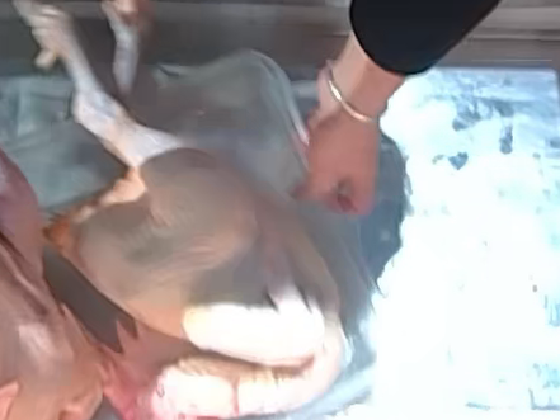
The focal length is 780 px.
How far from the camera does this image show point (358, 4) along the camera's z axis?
526 millimetres

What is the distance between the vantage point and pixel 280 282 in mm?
572

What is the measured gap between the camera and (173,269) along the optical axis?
55.0cm

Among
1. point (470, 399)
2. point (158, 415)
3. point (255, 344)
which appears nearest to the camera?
point (255, 344)

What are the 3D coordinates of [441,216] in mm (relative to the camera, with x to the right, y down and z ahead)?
(148, 6, 732)

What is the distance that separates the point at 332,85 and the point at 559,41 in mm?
327

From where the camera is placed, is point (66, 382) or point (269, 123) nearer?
point (66, 382)

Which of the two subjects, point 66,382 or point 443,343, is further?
point 443,343

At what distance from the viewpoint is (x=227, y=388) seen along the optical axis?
604mm

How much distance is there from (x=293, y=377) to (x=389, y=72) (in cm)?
23.6

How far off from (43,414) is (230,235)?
0.187 meters

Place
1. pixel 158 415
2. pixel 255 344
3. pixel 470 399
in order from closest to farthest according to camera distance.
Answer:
pixel 255 344 → pixel 158 415 → pixel 470 399

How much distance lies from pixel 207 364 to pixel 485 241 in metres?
0.283

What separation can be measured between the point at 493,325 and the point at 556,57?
11.02 inches

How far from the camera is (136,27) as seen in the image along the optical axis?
64.3 cm

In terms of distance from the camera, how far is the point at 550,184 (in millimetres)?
749

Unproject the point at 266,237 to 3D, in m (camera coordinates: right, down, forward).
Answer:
(-0.010, 0.021, 0.582)

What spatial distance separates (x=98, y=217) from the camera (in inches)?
24.03

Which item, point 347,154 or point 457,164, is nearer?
point 347,154

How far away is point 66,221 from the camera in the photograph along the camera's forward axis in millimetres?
621

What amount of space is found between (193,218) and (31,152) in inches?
9.34

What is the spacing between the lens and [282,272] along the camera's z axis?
577 mm

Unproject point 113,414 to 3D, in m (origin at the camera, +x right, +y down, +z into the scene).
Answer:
(-0.139, 0.171, 0.657)
